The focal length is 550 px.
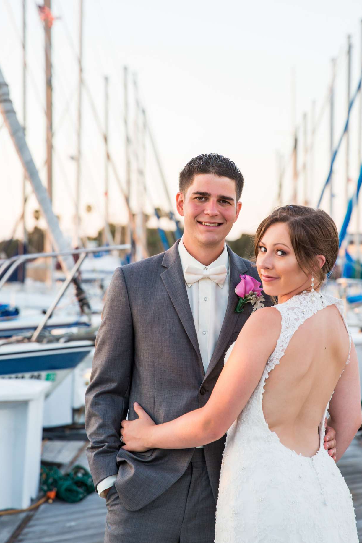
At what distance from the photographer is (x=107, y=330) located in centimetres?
202

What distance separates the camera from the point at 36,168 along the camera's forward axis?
6224 millimetres

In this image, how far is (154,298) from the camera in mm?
2014

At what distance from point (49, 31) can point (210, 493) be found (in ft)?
32.0

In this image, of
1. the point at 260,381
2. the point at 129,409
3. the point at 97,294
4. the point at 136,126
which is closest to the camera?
the point at 260,381

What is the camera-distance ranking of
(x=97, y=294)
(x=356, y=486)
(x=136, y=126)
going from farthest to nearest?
(x=136, y=126), (x=97, y=294), (x=356, y=486)

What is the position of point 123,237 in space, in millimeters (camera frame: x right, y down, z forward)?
(-2617, -1562, 25405)

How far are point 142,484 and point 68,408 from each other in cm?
533

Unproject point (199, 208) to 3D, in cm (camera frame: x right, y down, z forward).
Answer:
(7, -23, 200)

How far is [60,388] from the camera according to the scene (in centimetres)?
685

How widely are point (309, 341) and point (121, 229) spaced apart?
810 inches

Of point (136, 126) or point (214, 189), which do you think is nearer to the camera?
point (214, 189)

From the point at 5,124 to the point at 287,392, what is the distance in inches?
204

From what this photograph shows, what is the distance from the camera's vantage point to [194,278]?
206 cm

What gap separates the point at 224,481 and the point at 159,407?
0.32 meters

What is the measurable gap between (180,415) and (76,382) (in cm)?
543

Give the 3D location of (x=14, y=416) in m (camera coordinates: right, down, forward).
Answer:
(-1.30, 1.13, 4.43)

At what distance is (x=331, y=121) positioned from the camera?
53.6 feet

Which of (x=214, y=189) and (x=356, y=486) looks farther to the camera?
(x=356, y=486)

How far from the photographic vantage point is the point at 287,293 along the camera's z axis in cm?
183

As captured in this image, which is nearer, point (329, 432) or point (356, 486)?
point (329, 432)

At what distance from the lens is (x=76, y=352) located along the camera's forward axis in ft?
18.2

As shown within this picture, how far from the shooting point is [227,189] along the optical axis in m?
2.01
